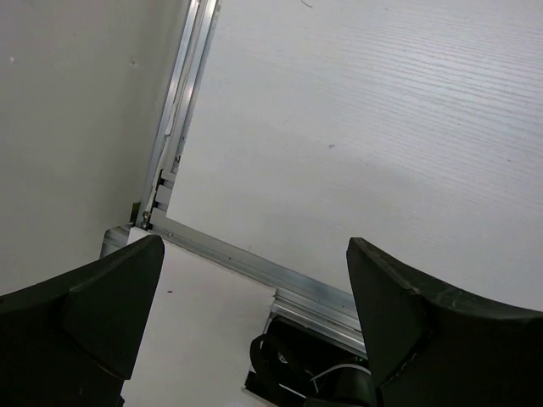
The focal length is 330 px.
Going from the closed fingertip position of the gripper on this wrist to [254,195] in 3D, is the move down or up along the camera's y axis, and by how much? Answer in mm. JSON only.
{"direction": "up", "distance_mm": 29}

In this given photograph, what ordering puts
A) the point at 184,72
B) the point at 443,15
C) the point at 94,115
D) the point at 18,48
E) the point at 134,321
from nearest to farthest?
the point at 134,321 < the point at 18,48 < the point at 443,15 < the point at 94,115 < the point at 184,72

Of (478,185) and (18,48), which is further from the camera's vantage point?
(478,185)

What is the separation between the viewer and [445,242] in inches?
12.00

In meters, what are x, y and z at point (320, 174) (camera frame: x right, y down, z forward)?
(0.055, -0.032, 0.331)

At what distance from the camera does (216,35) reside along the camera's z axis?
1.133 ft

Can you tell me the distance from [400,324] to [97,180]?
14.43 inches

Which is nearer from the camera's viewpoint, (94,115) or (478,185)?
(478,185)

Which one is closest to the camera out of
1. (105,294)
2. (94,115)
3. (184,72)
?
(105,294)

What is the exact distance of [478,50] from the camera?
0.917 feet

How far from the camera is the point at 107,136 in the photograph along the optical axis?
1.187 feet

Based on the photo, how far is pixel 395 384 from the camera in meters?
0.094

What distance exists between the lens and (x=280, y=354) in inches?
14.12

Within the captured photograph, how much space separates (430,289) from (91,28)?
34.6 centimetres

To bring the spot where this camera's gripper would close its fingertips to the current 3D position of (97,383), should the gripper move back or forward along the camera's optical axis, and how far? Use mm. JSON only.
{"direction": "back", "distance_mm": 54}

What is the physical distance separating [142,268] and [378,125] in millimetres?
259

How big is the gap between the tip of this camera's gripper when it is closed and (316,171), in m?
0.198

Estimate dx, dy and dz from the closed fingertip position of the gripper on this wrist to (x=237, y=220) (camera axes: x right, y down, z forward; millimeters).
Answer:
(-25, -2, 214)

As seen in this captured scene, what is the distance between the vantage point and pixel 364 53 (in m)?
0.306

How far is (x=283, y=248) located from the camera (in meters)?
0.352

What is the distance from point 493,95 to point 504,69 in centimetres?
2.2

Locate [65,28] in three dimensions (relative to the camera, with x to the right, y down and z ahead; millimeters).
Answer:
(-168, -151, 278)

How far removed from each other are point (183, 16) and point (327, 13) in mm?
163

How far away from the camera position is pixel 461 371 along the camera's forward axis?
6.3 centimetres

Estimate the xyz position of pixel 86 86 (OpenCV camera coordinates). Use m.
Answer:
(-0.172, -0.115, 0.316)

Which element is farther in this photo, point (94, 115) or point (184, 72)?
point (184, 72)

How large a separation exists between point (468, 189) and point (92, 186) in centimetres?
38.2
